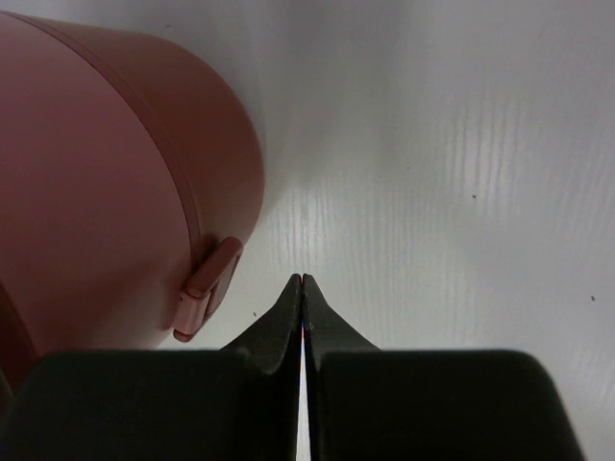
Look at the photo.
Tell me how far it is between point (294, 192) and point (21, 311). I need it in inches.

6 inches

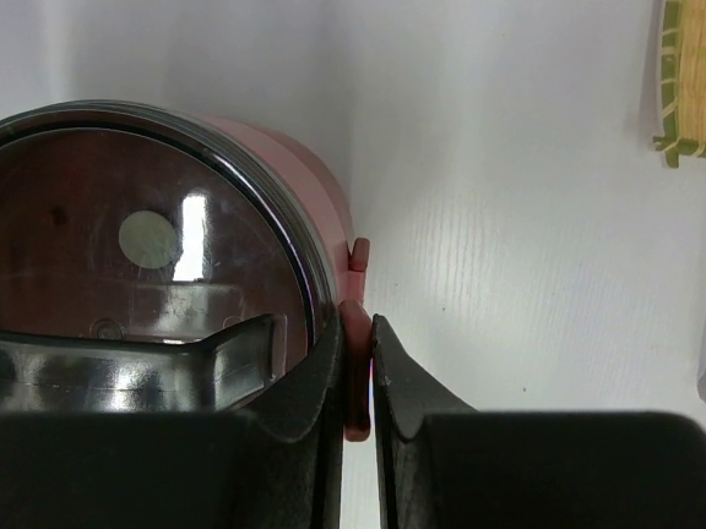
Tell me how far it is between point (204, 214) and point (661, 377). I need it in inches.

13 inches

